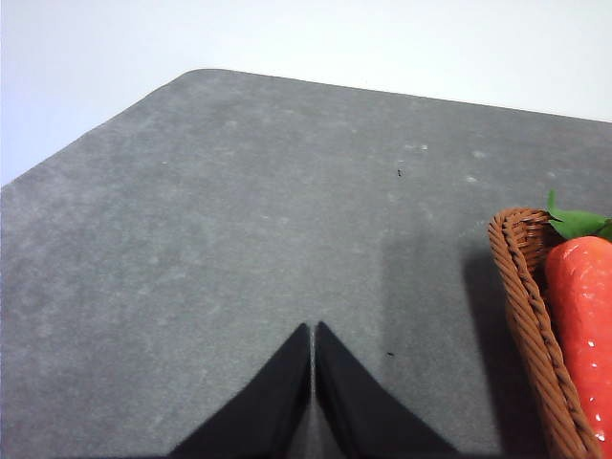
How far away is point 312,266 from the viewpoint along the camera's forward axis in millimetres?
333

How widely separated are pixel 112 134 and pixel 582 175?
543mm

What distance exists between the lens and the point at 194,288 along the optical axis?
0.992 ft

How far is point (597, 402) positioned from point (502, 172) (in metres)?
0.328

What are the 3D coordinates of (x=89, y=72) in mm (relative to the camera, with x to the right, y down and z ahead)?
(-393, -270, 751)

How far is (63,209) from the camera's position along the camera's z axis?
14.35 inches

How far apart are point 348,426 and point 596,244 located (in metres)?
0.243

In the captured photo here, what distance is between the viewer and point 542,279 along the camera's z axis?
28.3cm

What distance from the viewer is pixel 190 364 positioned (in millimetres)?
251

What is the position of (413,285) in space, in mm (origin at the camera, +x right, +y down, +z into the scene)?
(71, 42, 325)

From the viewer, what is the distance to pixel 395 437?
0.072 metres

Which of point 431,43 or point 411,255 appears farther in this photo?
point 431,43

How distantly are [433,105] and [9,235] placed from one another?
1.908ft

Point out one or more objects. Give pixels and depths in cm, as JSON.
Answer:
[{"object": "basket", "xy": [526, 306], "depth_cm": 22.3}]

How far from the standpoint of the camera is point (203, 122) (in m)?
0.543

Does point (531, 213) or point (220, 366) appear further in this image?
point (531, 213)

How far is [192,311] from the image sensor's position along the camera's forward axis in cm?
28.5

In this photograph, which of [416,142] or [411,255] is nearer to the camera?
[411,255]
